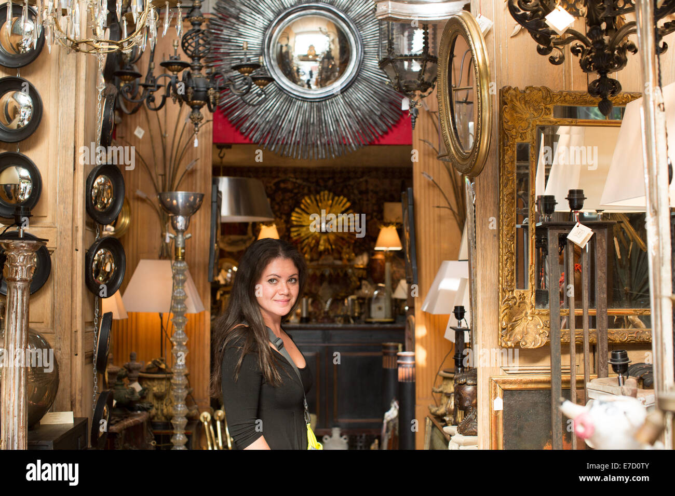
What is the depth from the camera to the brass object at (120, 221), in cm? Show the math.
Opposite edges: (129, 202), (103, 236)
Real size across the view ≈ 31.0 cm
Apparent size = √((129 - 103)² + (236 - 202)²) = 43 px
Focal length ≈ 640 px
Depth = focal length · real size / apparent size = 640 · 31.0 / 43 = 461.4 cm
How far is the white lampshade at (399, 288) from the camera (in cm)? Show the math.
Opposite edges: (402, 278), (402, 299)
Real size across the view ≈ 24.2 cm
Apparent size = 299 - 278 = 21 px
Depth = focal length · real size / apparent size = 640 · 24.2 / 21 = 737.5 cm
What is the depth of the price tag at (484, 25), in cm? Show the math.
Opposite edges: (475, 18), (490, 28)
Real size across the view ≈ 7.3 cm
Apparent size = √((490 - 475)² + (28 - 18)²) = 18 px
Depth = focal length · real size / apparent size = 640 · 7.3 / 18 = 259.6 cm
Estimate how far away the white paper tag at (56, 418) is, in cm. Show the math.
Opposite edges: (39, 421), (73, 419)
Real size across the view ≈ 14.5 cm
Apparent size = √((73 - 39)² + (421 - 419)²) = 34 px
Depth = focal length · real size / apparent size = 640 · 14.5 / 34 = 272.9 cm
